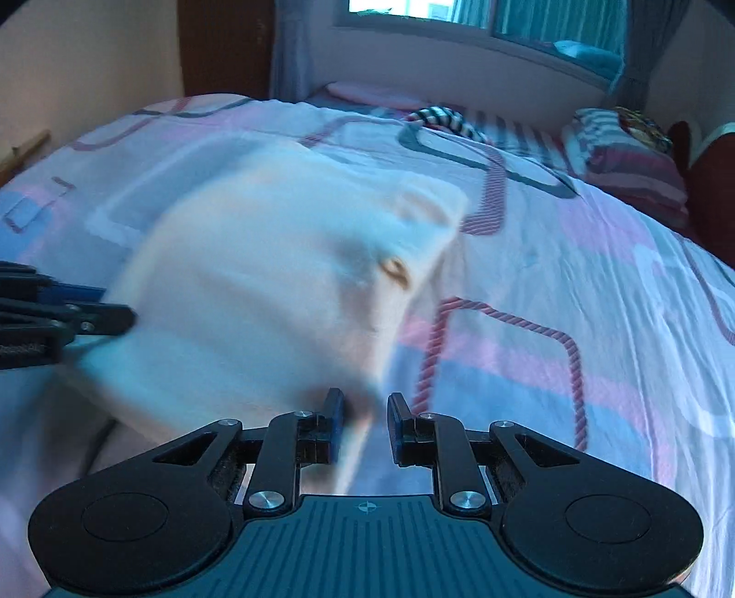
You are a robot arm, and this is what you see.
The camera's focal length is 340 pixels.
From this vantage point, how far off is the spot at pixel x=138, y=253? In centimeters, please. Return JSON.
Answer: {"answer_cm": 18.0}
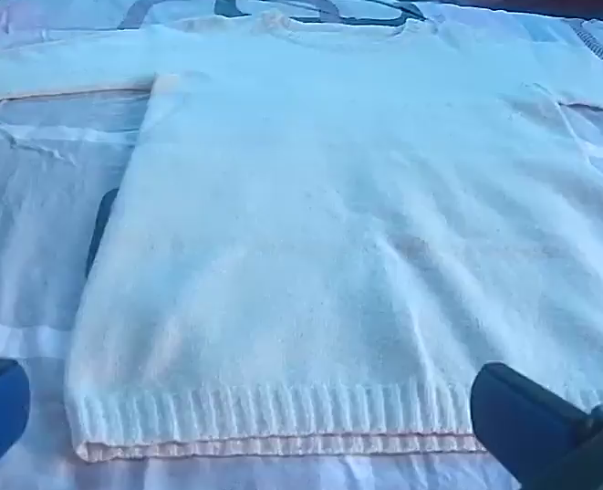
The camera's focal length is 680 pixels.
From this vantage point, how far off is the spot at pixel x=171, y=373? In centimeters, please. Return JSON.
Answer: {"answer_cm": 32.7}
